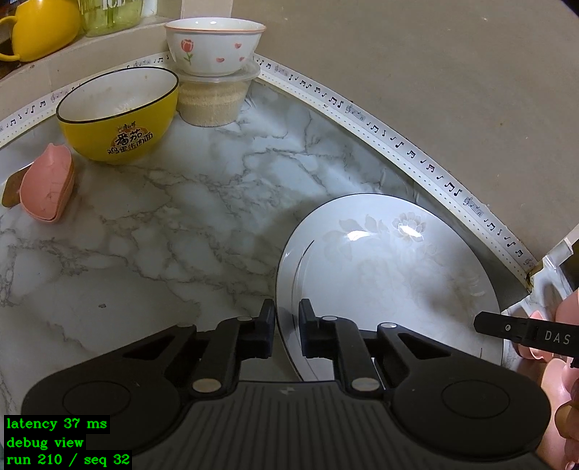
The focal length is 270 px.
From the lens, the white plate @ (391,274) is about 23 centimeters away.
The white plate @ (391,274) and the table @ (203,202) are 18 centimeters apart.
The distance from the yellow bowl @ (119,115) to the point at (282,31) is 22 centimeters.
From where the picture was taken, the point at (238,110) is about 31 centimeters away.
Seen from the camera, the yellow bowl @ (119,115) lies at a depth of 17 centimeters.
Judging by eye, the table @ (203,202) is 23 centimeters from the camera.
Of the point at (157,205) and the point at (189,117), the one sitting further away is the point at (189,117).
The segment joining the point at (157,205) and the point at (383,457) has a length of 24 centimeters.
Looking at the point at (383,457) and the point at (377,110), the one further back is the point at (377,110).
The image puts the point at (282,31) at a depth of 26 centimeters.
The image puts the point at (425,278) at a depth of 23 centimeters.
